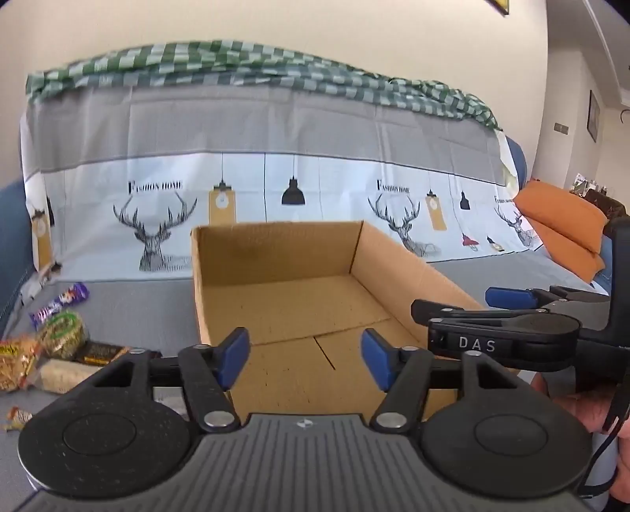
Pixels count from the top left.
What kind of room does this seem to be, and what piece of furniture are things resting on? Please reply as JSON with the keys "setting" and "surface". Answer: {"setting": "home living area", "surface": "sofa with a grey cover"}
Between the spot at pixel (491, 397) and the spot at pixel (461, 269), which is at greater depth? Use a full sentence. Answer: Between the spot at pixel (461, 269) and the spot at pixel (491, 397), the one that lies farther from the camera is the spot at pixel (461, 269).
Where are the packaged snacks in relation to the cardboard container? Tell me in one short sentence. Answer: The packaged snacks are to the left of the open cardboard box.
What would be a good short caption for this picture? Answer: Gripper facing an empty cardboard box
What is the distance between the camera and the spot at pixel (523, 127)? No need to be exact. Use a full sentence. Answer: The distance between the lens and the spot at pixel (523, 127) is 127 cm.
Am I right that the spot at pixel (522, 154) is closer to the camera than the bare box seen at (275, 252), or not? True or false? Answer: False.
